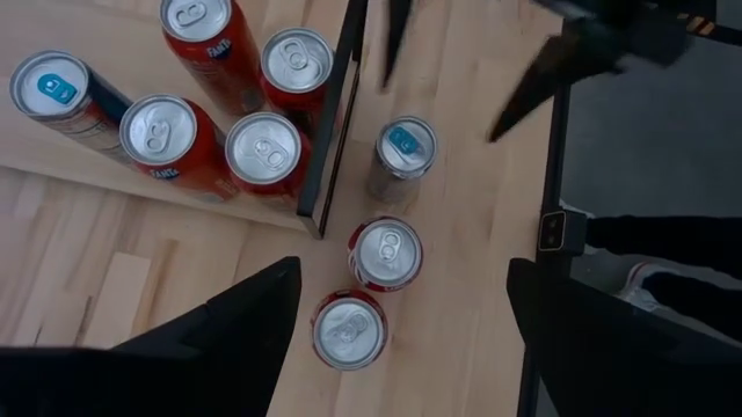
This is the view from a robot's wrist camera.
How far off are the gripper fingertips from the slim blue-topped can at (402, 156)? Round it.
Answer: approximately 22 centimetres
